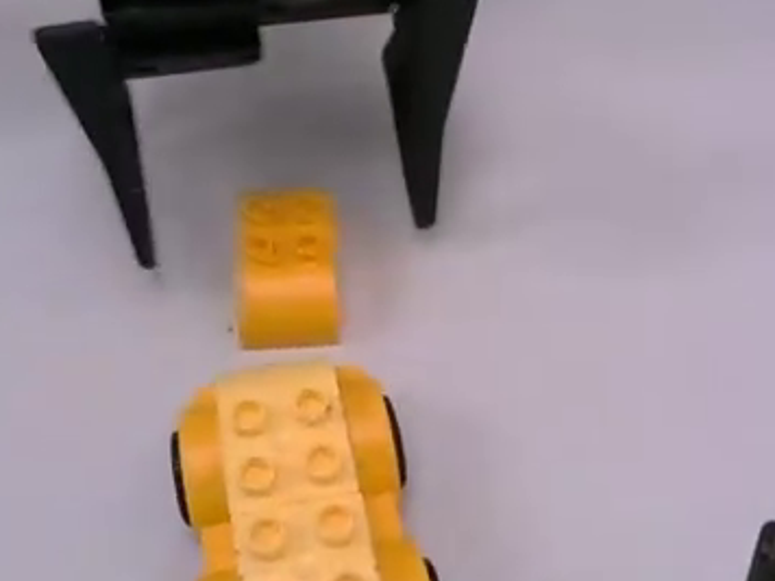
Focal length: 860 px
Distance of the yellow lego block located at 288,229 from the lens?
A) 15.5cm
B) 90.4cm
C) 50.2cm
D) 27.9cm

D

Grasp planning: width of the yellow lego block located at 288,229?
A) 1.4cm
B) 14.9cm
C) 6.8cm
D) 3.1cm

D

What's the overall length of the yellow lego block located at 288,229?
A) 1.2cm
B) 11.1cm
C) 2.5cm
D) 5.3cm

D

